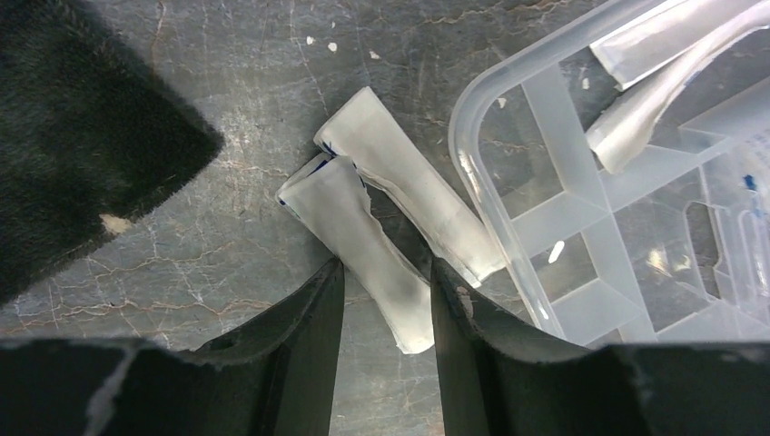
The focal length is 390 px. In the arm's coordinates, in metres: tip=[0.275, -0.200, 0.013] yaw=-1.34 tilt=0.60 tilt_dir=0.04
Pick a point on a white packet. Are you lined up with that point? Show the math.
White packet: pixel (363, 236)
Where the gripper would land if lowered vertically: (385, 268)
Gap right in the picture ≈ -0.008 m
Gap up in the picture ≈ 0.015 m
Picture right, in the arm's axes = (cos(yaw), sin(yaw)) = (cos(-1.34), sin(-1.34)) = (0.229, -0.973)
Picture up, in the arm's axes = (-sin(yaw), cos(yaw)) = (0.973, 0.229)
Move = gap right × picture right + gap up × picture up = -0.008 × (0.229, -0.973) + 0.015 × (0.973, 0.229) = (0.013, 0.011) m
Goal = tip + move = (0.275, -0.200) + (0.013, 0.011) = (0.288, -0.189) m
Length of the move = √(0.013² + 0.011²) = 0.017 m
Lined up (within 0.02 m)? 0.017 < 0.02, so yes
